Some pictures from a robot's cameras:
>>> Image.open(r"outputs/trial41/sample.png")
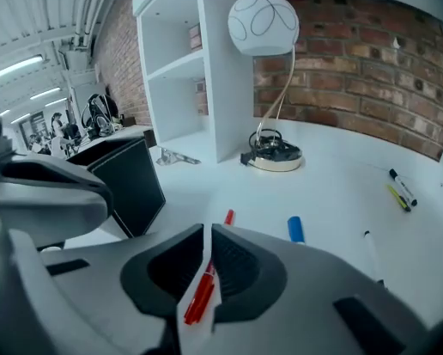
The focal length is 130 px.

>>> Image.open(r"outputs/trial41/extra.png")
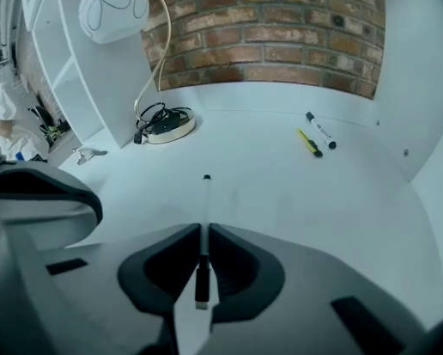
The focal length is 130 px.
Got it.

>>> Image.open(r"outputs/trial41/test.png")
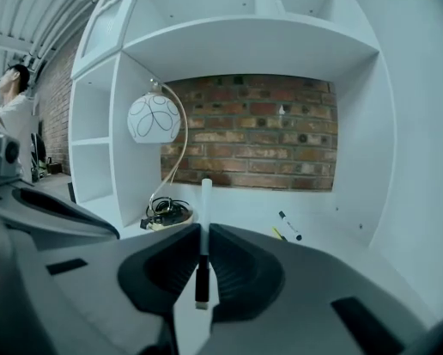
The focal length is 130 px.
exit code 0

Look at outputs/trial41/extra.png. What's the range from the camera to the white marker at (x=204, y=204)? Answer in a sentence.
It's roughly 16.7 cm from the lens.

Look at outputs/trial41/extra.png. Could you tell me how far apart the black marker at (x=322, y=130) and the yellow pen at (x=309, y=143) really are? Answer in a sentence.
My estimate is 6.8 cm.

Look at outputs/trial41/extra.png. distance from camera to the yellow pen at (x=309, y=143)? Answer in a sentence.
The yellow pen at (x=309, y=143) sits about 22.0 cm away.

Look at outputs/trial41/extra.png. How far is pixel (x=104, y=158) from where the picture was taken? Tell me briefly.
Close to 25.5 cm.

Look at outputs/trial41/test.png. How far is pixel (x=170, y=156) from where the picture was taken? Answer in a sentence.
It's about 56.0 cm away.

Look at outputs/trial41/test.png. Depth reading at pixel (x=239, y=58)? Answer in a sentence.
It's 29.4 cm away.

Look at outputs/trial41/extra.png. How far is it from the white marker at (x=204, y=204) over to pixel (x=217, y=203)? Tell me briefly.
Estimated: 1.6 cm.

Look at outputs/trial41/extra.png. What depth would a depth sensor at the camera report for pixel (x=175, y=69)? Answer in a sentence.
Its depth is about 35.0 cm.

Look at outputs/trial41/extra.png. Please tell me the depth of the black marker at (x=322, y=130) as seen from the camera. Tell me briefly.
Roughly 23.8 cm.

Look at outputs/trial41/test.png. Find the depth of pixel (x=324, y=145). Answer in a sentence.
Pixel (x=324, y=145) sits about 46.4 cm away.

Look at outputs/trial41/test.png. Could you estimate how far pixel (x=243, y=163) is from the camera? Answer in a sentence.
The depth is 52.5 cm.

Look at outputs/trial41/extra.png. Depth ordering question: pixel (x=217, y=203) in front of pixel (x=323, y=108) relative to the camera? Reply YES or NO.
YES

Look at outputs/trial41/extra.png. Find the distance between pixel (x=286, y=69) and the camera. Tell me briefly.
29.1 cm or so.

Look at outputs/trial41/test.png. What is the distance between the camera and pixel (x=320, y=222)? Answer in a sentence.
That's 38.9 cm.

